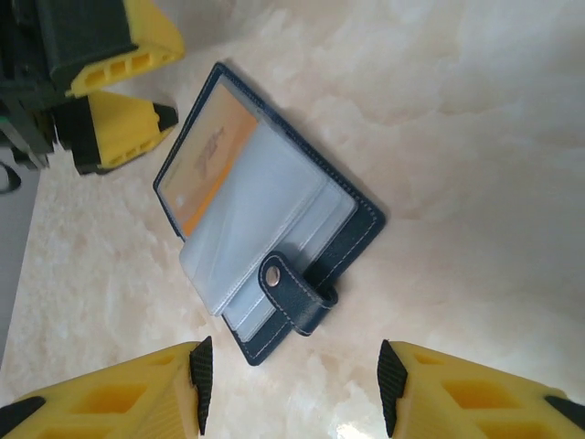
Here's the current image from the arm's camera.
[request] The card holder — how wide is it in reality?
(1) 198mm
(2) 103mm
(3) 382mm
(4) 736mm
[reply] 2
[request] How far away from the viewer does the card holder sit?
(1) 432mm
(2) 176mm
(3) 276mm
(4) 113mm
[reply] 2
